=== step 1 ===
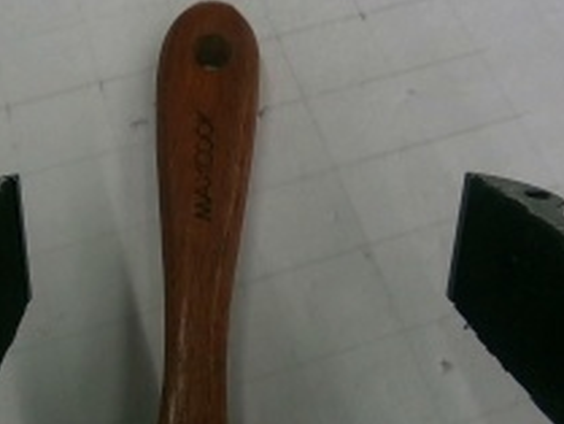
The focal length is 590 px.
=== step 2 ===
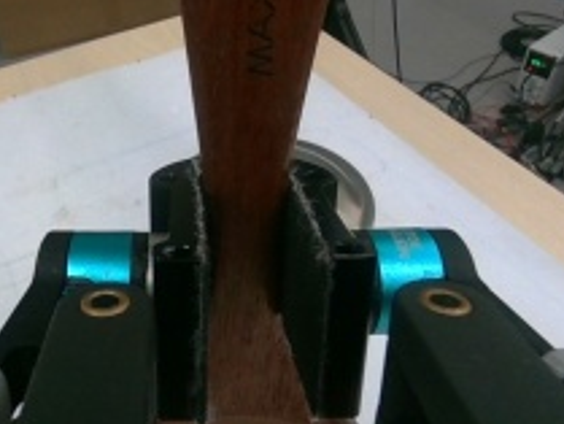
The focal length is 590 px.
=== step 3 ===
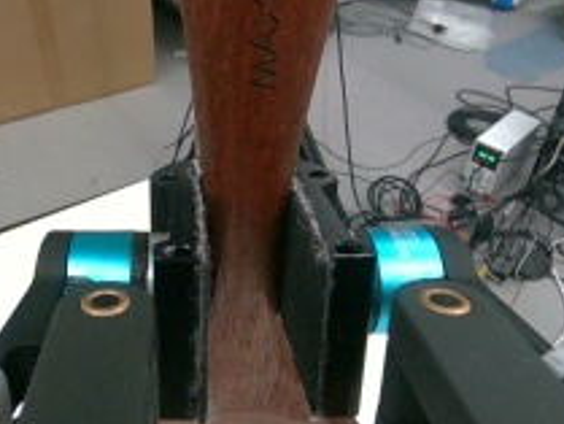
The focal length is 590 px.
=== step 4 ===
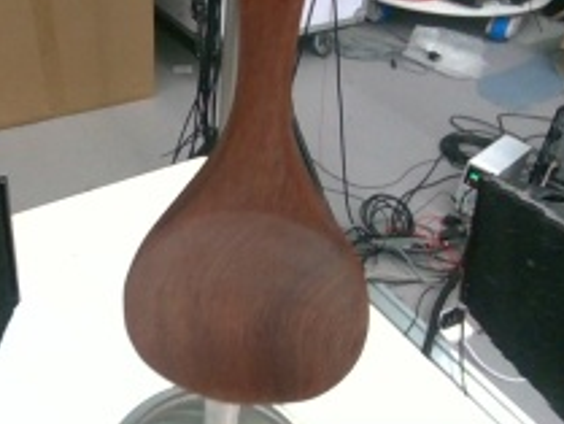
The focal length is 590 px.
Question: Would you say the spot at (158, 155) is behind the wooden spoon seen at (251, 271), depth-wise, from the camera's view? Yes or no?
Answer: Yes.

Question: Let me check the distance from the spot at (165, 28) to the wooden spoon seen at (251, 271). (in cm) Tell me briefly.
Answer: roughly 241.8 centimeters

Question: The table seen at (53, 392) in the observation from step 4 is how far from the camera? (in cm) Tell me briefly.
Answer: Around 39.9 centimeters.

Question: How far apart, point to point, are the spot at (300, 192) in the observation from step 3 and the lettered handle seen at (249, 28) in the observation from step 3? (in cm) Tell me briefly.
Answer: approx 3.1 centimeters

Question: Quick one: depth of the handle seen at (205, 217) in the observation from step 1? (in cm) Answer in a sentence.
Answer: The depth is 12.0 centimeters.

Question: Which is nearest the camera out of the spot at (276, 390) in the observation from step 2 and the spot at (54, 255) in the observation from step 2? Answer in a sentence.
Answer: I'd say the spot at (54, 255) in the observation from step 2.

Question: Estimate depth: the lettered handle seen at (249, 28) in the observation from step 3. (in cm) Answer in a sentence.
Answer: It's about 7.1 centimeters away.

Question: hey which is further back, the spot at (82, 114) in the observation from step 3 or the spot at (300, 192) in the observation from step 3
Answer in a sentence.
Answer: The spot at (82, 114) in the observation from step 3 is deeper.

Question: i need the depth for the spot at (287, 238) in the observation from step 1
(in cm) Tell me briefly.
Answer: Somewhere near 13.4 centimeters.

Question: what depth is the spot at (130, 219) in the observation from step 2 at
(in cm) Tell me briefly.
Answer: About 41.0 centimeters from the camera.

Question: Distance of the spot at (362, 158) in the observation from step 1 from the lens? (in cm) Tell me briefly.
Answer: About 14.3 centimeters from the camera.

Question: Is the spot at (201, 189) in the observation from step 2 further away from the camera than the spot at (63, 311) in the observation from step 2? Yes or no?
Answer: Yes.

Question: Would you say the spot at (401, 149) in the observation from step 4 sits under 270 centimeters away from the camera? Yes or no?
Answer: Yes.

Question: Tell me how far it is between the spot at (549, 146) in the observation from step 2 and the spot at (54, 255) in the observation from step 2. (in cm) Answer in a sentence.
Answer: They're about 156.1 centimeters apart.

